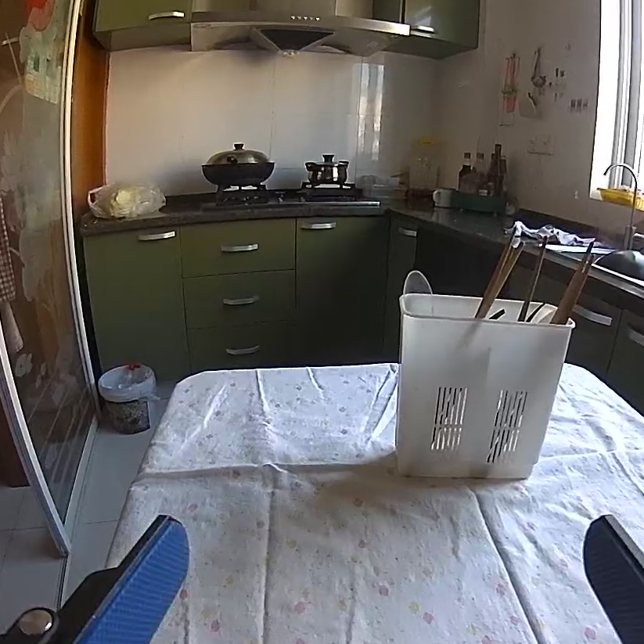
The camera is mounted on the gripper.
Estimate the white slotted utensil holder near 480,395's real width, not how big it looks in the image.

I'd say 13.6 cm.

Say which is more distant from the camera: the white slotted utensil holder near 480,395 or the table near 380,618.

The farther one is the white slotted utensil holder.

